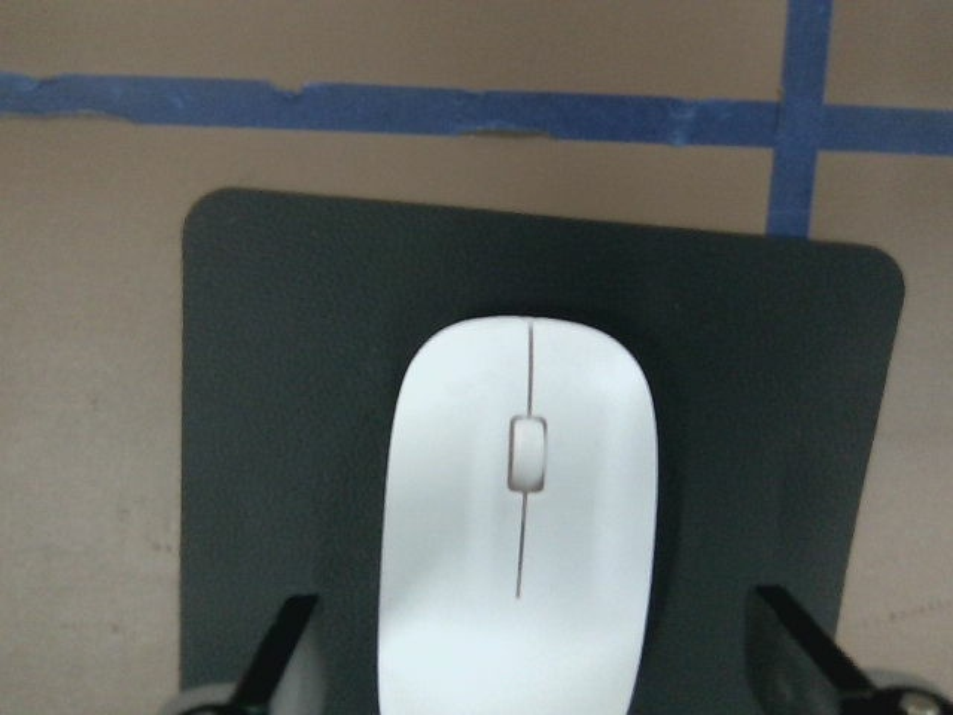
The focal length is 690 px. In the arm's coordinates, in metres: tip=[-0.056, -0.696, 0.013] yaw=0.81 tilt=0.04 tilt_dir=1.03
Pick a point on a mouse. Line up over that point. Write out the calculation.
Mouse: pixel (521, 492)
Spot straight below the gripper: (530, 606)
Error right in the image ≈ -0.003 m
Error up in the image ≈ 0.032 m
Image right, in the arm's axes = (cos(yaw), sin(yaw)) = (cos(0.81), sin(0.81)) = (0.689, 0.724)
Image up, in the arm's axes = (-sin(yaw), cos(yaw)) = (-0.724, 0.689)
Move = error right × image right + error up × image up = -0.003 × (0.689, 0.724) + 0.032 × (-0.724, 0.689) = (-0.025, 0.020) m
New position = tip + move = (-0.056, -0.696) + (-0.025, 0.020) = (-0.081, -0.676) m
Distance to move = √((-0.025)² + 0.020²) = 0.032 m
Lined up before the move (within 0.02 m)? 0.032 ≥ 0.02, so no
